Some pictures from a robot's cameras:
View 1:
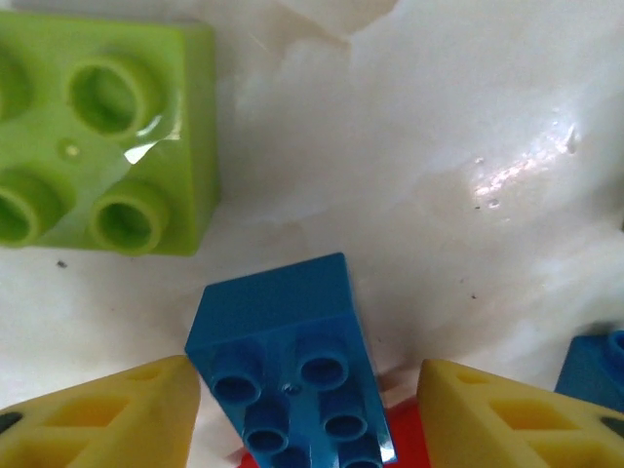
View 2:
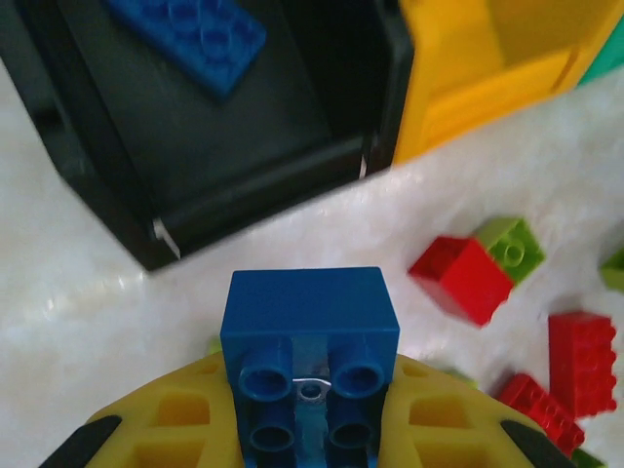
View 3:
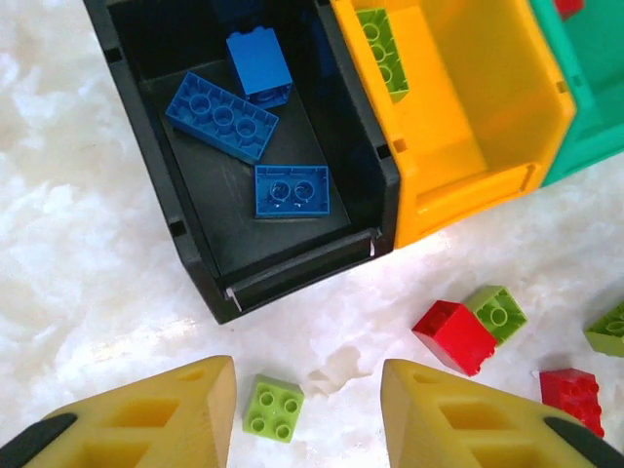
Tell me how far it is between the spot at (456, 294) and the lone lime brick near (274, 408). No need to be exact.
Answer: approx 157 millimeters
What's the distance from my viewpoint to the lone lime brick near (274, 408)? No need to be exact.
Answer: Roughly 239 millimeters.
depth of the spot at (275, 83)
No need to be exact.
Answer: Roughly 241 millimeters.
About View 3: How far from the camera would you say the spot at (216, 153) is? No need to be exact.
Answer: It's roughly 264 millimeters from the lens.
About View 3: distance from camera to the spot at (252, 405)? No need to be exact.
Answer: The camera is 238 millimeters from the spot at (252, 405).
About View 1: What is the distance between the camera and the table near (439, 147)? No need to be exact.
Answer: Its depth is about 70 millimeters.
